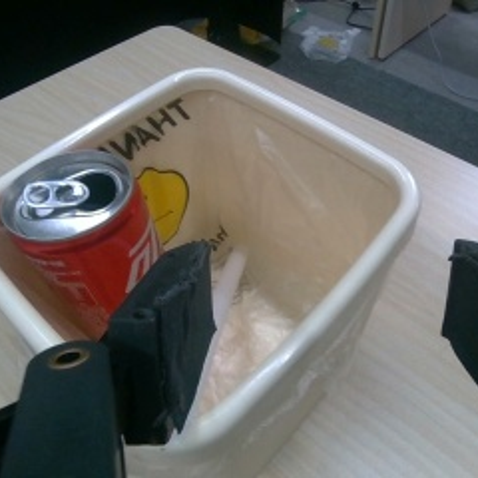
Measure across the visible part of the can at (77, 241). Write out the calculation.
True size ≈ 5.2 cm
Edges: (41, 271), (141, 191)
Size in the image = √((141 - 41)² + (271 - 191)²) = 128 px
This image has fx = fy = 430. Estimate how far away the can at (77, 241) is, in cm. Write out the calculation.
Depth = focal length · true size / size in the image = 430 · 5.2 / 128 = 17.5 cm
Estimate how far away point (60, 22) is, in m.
0.841
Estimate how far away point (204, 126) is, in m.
0.267
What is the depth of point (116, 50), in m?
0.536
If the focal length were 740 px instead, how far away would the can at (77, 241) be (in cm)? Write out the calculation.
Depth = focal length · true size / size in the image = 740 · 5.2 / 128 = 30.1 cm
